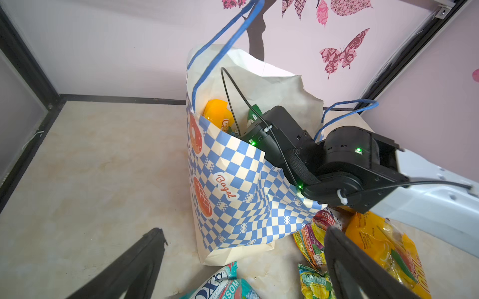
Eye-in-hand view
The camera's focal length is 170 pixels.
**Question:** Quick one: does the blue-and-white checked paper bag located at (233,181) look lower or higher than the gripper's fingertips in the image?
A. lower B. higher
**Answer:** B. higher

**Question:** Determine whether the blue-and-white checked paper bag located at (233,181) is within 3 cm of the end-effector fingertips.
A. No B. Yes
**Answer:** A. No

